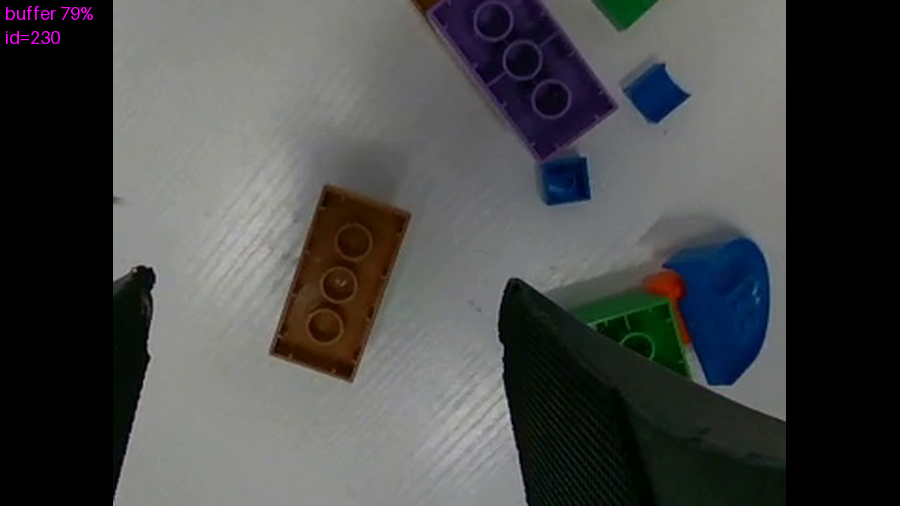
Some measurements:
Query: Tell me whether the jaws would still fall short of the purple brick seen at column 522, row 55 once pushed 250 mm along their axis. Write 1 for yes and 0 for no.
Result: 0
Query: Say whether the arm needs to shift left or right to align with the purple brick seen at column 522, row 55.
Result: right
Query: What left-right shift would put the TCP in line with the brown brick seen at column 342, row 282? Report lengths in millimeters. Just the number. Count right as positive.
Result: +2
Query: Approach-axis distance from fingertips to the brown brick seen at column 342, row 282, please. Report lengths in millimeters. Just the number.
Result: 62
